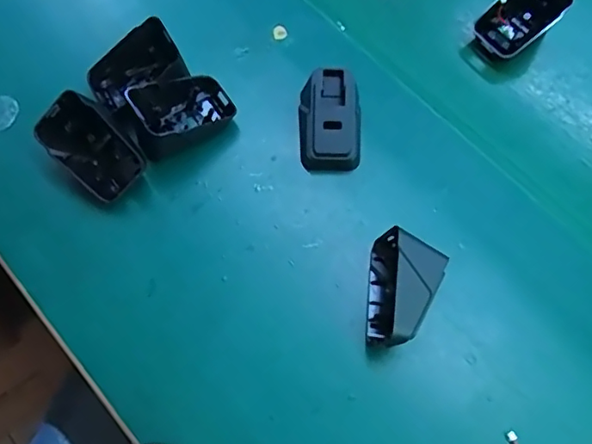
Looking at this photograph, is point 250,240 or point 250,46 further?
point 250,46

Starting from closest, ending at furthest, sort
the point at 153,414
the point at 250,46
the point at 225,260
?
1. the point at 153,414
2. the point at 225,260
3. the point at 250,46

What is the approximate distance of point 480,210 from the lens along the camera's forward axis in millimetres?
379

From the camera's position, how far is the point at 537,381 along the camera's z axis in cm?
33.5

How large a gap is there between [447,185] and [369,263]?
8.4 centimetres

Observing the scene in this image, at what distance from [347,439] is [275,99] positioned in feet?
0.788

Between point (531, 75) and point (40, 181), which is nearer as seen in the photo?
point (40, 181)

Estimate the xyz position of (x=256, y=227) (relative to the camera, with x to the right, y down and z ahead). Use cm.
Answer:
(-2.6, 0.4, 37.1)

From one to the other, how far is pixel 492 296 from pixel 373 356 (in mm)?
89

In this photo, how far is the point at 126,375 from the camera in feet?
1.100

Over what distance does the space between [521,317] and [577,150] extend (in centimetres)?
14.2

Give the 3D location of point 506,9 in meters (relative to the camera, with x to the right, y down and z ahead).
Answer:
(0.170, -0.172, 0.444)

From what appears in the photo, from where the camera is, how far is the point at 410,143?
1.324 ft

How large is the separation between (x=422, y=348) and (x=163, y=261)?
0.176 meters

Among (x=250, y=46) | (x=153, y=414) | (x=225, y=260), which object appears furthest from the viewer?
(x=250, y=46)

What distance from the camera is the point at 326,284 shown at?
0.357m

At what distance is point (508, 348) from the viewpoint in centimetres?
34.3

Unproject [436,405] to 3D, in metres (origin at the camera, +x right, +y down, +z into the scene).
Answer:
(0.085, 0.110, 0.330)

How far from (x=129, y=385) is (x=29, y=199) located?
0.146 metres

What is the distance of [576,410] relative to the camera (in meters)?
0.328

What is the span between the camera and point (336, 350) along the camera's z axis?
1.120ft

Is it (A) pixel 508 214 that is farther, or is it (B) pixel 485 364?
(A) pixel 508 214

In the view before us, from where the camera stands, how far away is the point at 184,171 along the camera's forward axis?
1.269 ft
